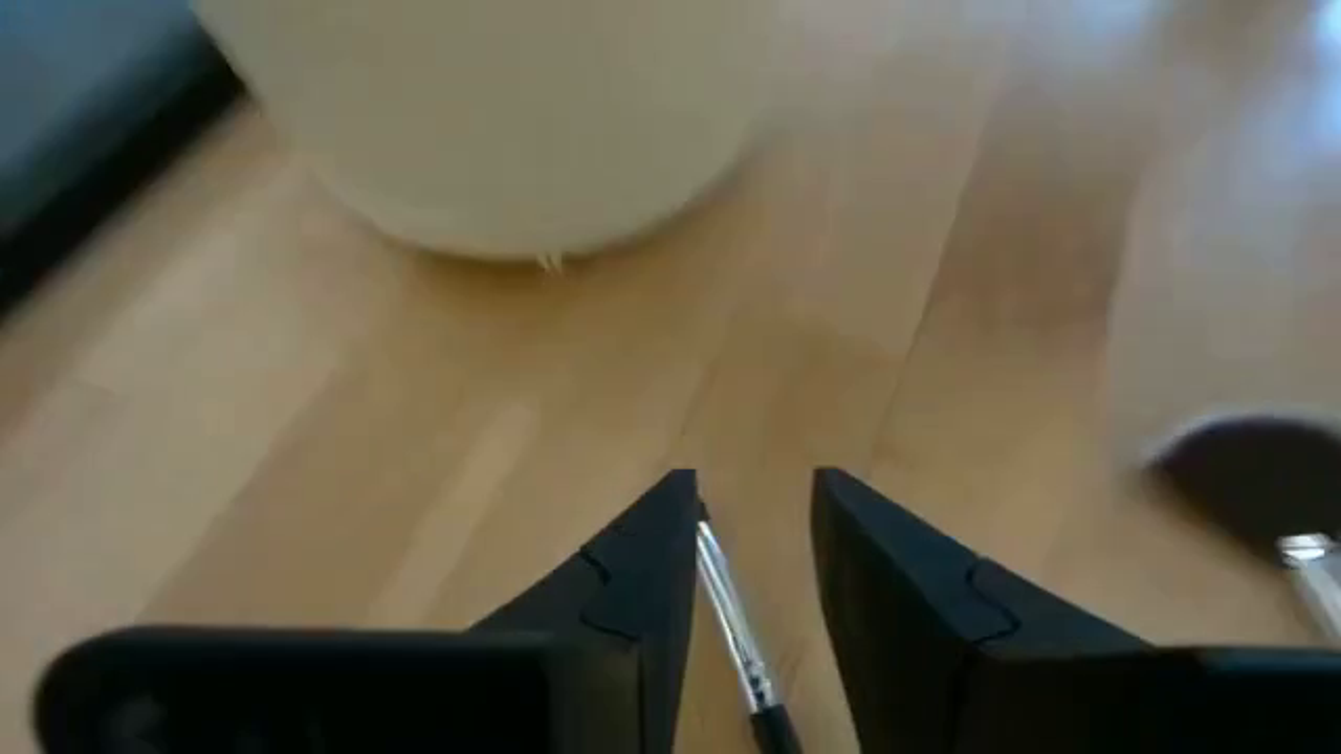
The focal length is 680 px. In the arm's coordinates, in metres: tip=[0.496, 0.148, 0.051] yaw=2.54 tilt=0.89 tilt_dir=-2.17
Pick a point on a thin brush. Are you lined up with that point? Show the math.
Thin brush: pixel (734, 625)
Going straight down, the gripper lands at: (724, 580)
Offset right in the picture: about 0.002 m
Offset up in the picture: about -0.010 m
Picture right, in the arm's axes = (cos(yaw), sin(yaw)) = (cos(2.54), sin(2.54)) = (-0.824, 0.566)
Picture up, in the arm's axes = (-sin(yaw), cos(yaw)) = (-0.566, -0.824)
Move = offset right * picture right + offset up * picture up = 0.002 * (-0.824, 0.566) + (-0.010) * (-0.566, -0.824) = (0.004, 0.009) m
Goal = tip + move = (0.496, 0.148) + (0.004, 0.009) = (0.500, 0.157) m
Length of the move = sqrt(0.004^2 + 0.009^2) = 0.010 m
Lined up (within 0.02 m)? 0.010 < 0.02, so yes
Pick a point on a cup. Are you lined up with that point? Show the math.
Cup: pixel (524, 126)
Going straight down, the gripper lands at: (724, 580)
Offset right in the picture: about -0.043 m
Offset up in the picture: about 0.083 m
Picture right, in the arm's axes = (cos(yaw), sin(yaw)) = (cos(2.54), sin(2.54)) = (-0.824, 0.566)
Picture up, in the arm's axes = (-sin(yaw), cos(yaw)) = (-0.566, -0.824)
Move = offset right * picture right + offset up * picture up = -0.043 * (-0.824, 0.566) + 0.083 * (-0.566, -0.824) = (-0.012, -0.093) m
Goal = tip + move = (0.496, 0.148) + (-0.012, -0.093) = (0.484, 0.055) m
Length of the move = sqrt((-0.012)^2 + (-0.093)^2) = 0.094 m
Lined up (within 0.02 m)? 0.094 >= 0.02, so no
